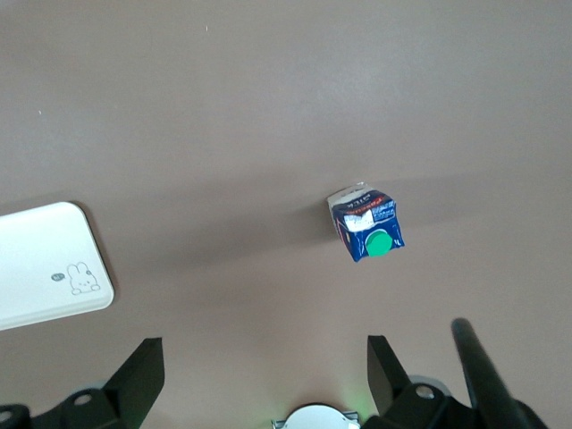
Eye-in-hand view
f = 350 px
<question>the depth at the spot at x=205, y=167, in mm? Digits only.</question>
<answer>614</answer>
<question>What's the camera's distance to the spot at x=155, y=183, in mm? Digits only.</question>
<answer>622</answer>
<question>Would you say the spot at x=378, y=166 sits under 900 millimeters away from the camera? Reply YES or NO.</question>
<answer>YES</answer>
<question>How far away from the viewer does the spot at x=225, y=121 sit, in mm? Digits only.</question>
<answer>594</answer>
